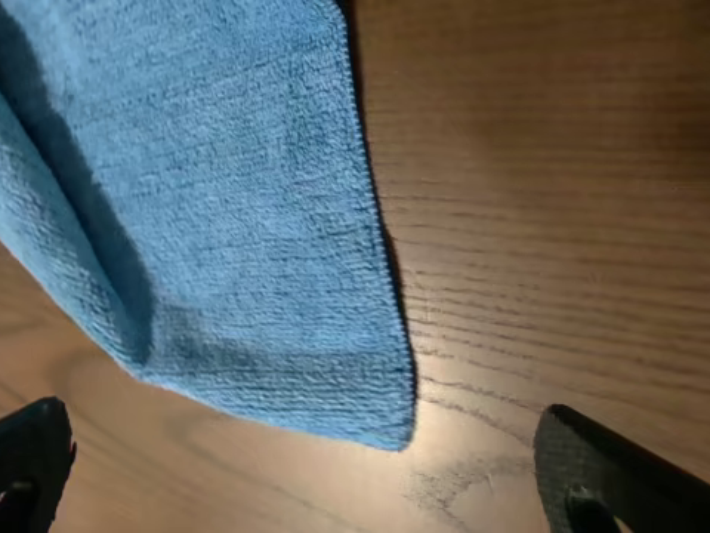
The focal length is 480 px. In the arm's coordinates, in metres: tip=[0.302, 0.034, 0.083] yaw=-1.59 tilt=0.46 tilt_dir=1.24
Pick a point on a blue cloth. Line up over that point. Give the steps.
Blue cloth: at (133, 126)
Going straight down, the gripper lands at: (410, 292)
Offset right in the image ~ -0.128 m
Offset up in the image ~ 0.058 m
Image right, in the arm's axes = (cos(yaw), sin(yaw)) = (cos(-1.59), sin(-1.59)) = (-0.019, -1.000)
Image up, in the arm's axes = (-sin(yaw), cos(yaw)) = (1.000, -0.019)
Move = offset right * image right + offset up * image up = -0.128 * (-0.019, -1.000) + 0.058 * (1.000, -0.019) = (0.060, 0.127) m
Goal = tip + move = (0.302, 0.034) + (0.060, 0.127) = (0.362, 0.161) m
Distance to move = sqrt(0.060**2 + 0.127**2) = 0.140 m
Lined up before moving (within 0.02 m)? 0.140 >= 0.02, so no
